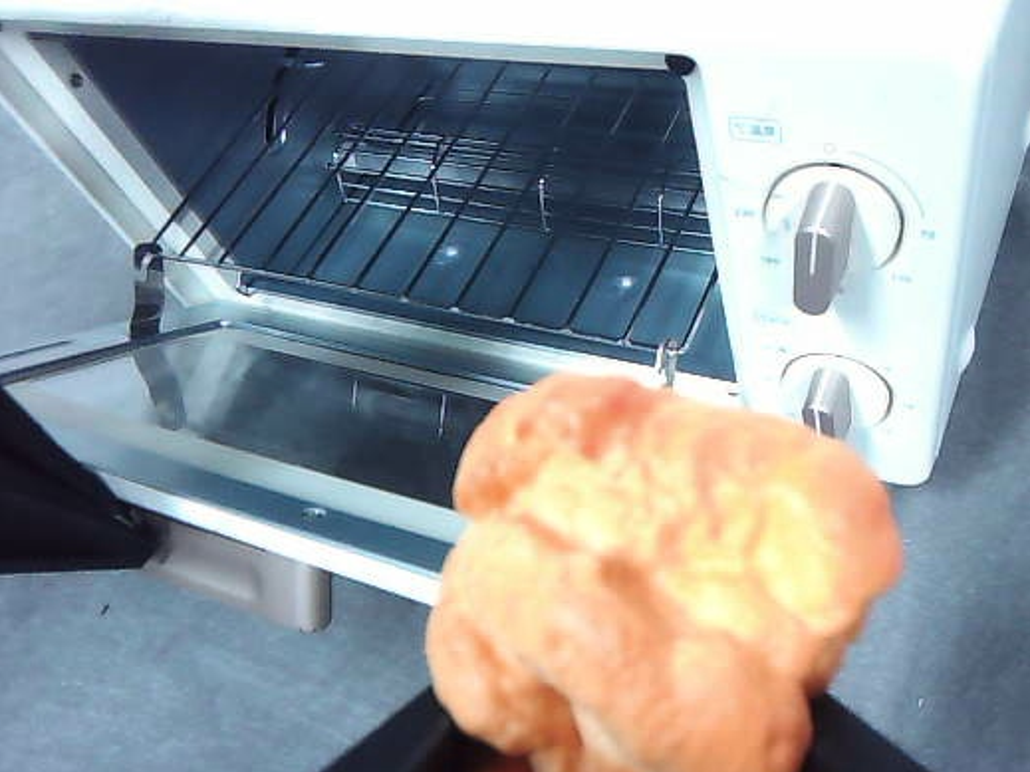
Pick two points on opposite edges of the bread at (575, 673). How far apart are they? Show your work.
Actual size ≈ 4.5 cm
Opposite edges: (428, 644), (811, 720)
Apparent size = √((811 - 428)² + (720 - 644)²) = 390 px
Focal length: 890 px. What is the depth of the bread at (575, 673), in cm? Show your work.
Distance = focal length × actual size / apparent size = 890 × 4.5 / 390 = 10.3 cm
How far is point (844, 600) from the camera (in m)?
0.094
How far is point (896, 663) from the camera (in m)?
0.322
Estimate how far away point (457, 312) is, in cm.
43.1
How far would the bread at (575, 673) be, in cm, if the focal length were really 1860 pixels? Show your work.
Distance = focal length × actual size / apparent size = 1860 × 4.5 / 390 = 21.5 cm
